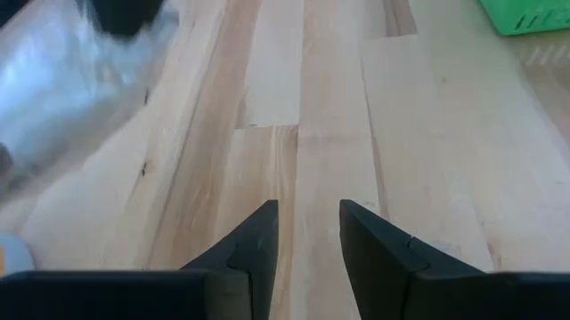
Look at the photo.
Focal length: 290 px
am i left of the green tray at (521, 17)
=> Yep
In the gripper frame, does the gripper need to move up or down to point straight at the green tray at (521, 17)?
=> Up
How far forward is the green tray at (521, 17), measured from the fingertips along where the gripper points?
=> 4.0 in
